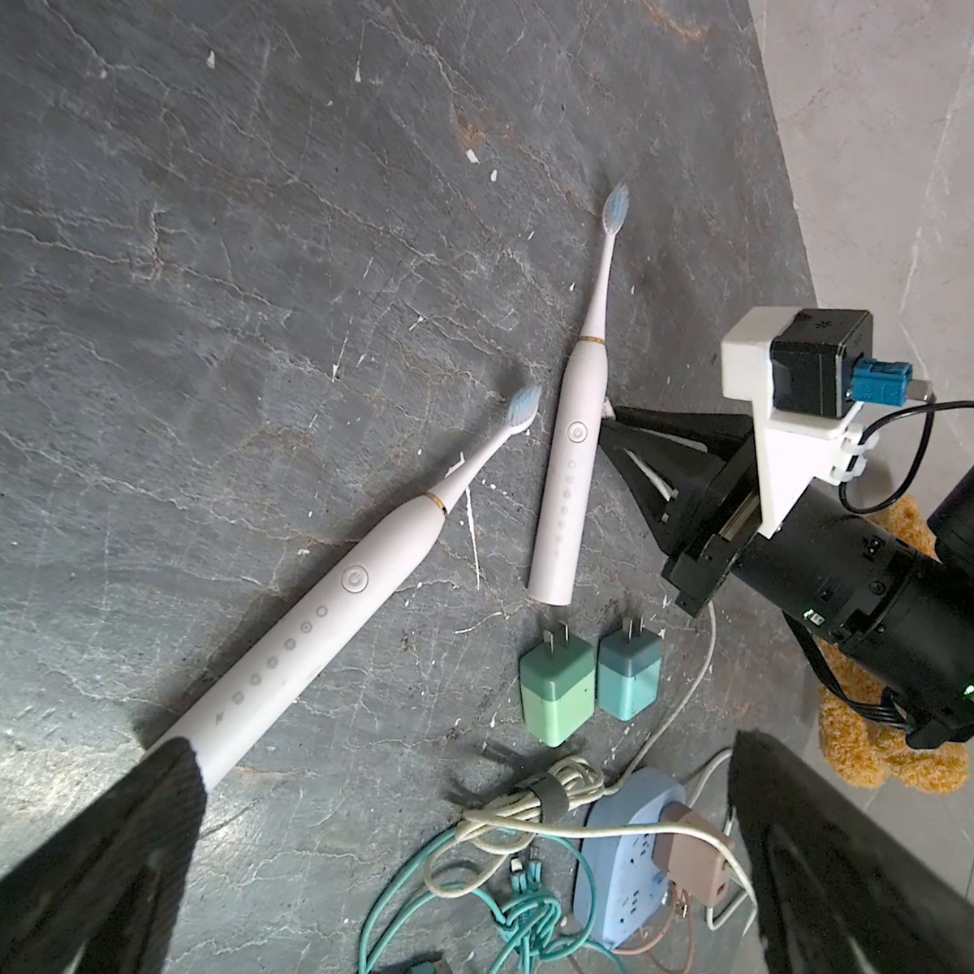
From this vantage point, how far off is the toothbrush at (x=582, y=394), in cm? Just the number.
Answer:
29.3
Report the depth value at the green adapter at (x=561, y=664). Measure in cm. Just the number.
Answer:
30.5
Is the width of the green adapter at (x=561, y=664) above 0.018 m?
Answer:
Yes
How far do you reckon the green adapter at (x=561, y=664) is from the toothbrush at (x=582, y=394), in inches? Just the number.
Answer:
5.6
